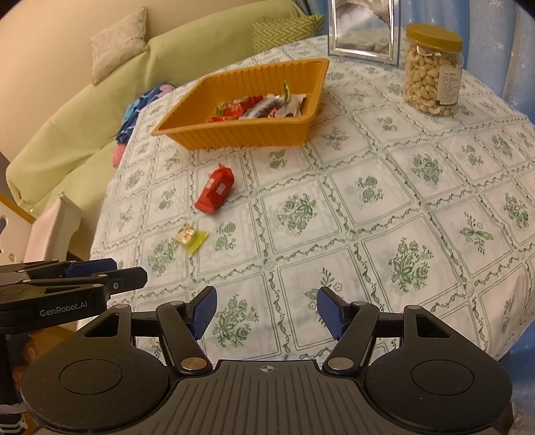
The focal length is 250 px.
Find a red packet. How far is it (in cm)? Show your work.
Position in the image: (220, 183)
Opposite edges: (204, 212), (228, 168)
Apparent span = sqrt((228 - 204)^2 + (212 - 168)^2) = 50 px
Real span ≈ 6.4 cm
Depth = focal length * real span / apparent span = 250 * 6.4 / 50 = 32.0 cm
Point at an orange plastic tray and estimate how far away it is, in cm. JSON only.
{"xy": [194, 115], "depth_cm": 43.1}
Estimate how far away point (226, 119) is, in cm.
42.0
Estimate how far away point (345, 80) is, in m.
0.410
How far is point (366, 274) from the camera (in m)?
0.217
